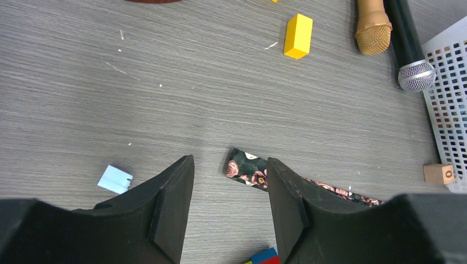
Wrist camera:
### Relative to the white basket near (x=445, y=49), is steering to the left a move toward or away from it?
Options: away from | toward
away from

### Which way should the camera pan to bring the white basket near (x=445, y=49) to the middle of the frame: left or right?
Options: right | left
right

